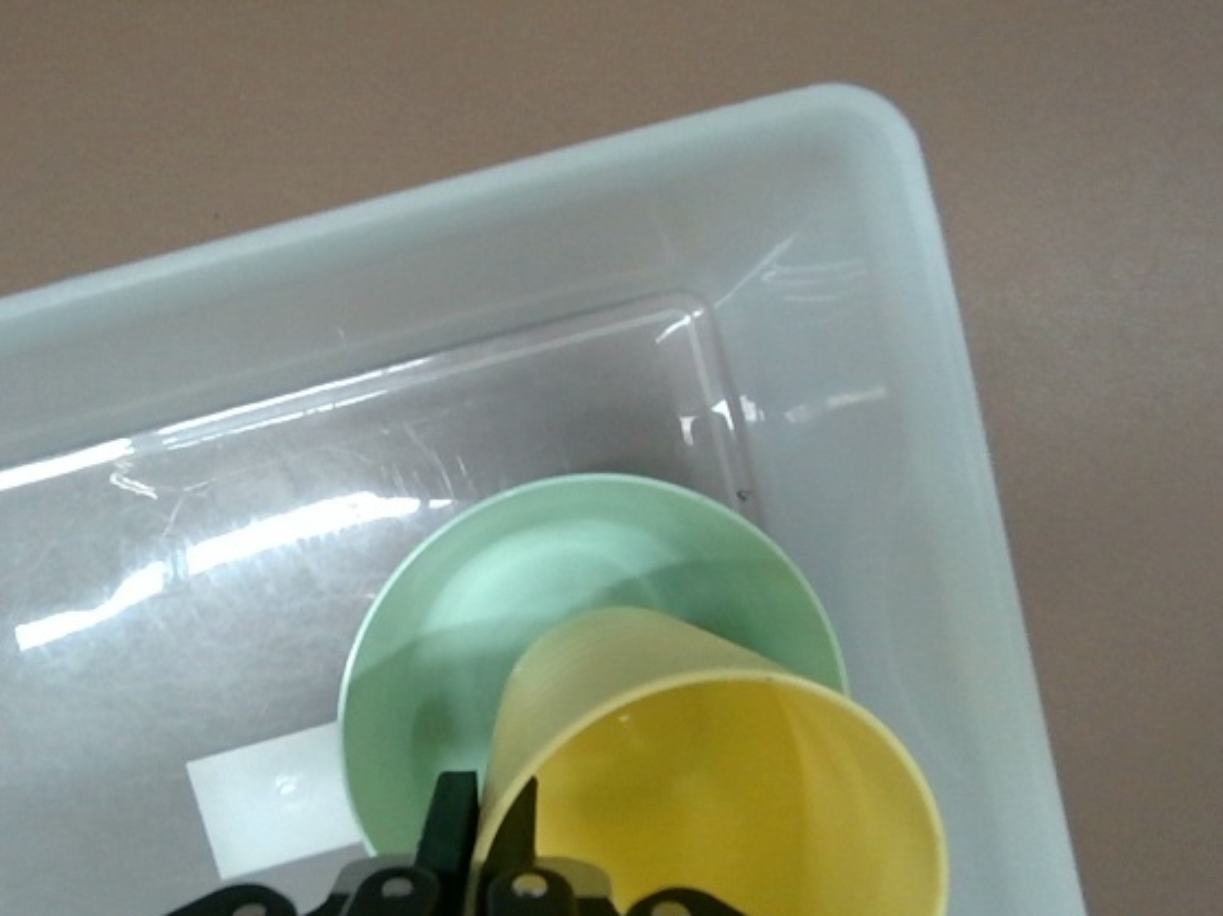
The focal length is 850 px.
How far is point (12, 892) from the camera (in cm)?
24.2
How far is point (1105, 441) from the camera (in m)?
0.250
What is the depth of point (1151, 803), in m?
0.256
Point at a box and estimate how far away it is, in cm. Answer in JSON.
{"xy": [926, 285], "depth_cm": 14.3}
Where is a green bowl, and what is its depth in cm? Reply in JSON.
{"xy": [553, 592], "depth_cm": 23.5}
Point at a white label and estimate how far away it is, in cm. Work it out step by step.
Pixel: (268, 800)
Endpoints: (261, 743), (292, 862)
Apparent size = sqrt((292 - 261)**2 + (862 - 743)**2) = 123 px
Actual size ~ 3.6 cm
Depth = focal length * actual size / apparent size = 850 * 3.6 / 123 = 24.9 cm
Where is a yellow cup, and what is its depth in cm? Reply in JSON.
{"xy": [750, 822], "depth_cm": 18.9}
